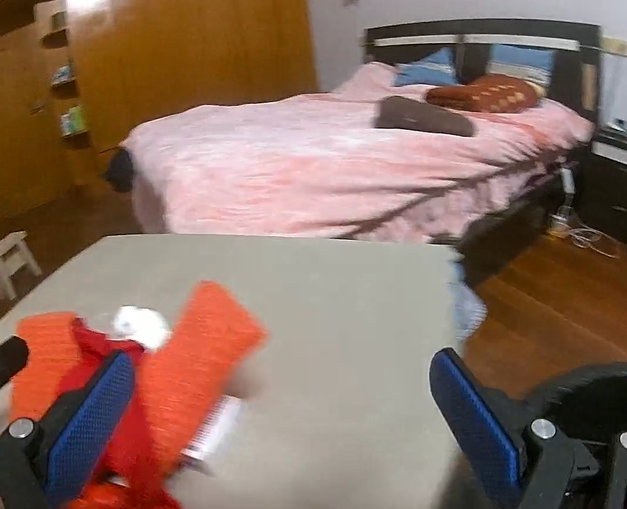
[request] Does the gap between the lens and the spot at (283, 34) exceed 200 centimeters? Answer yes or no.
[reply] Yes.
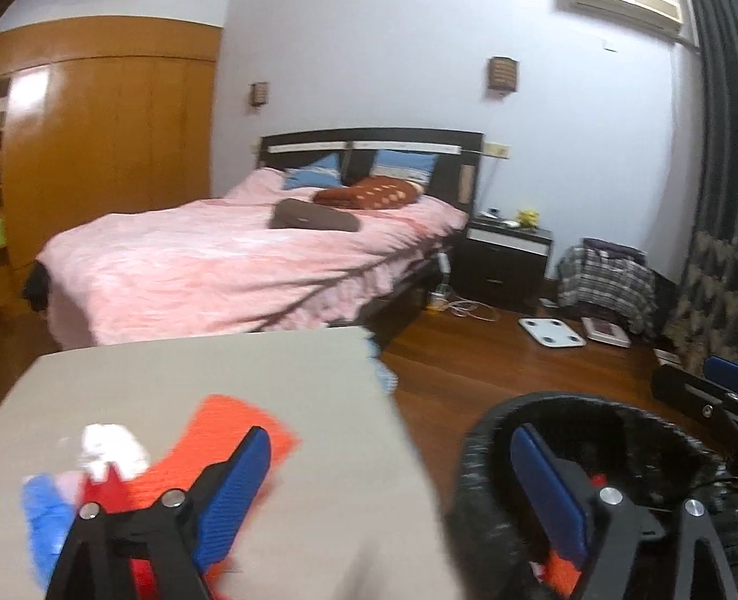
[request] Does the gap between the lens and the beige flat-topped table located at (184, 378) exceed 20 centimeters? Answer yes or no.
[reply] Yes.
